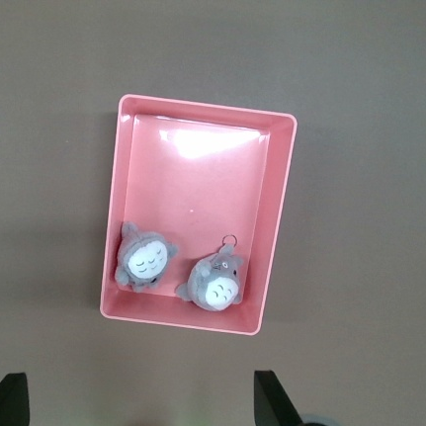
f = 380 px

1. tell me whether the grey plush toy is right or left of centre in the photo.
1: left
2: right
1
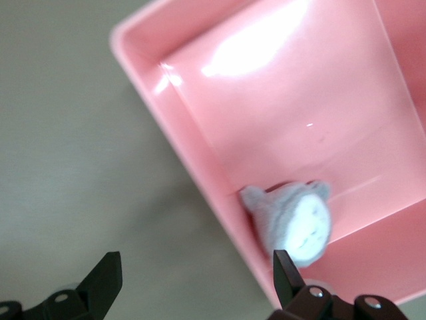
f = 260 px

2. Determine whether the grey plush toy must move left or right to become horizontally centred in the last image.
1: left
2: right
1
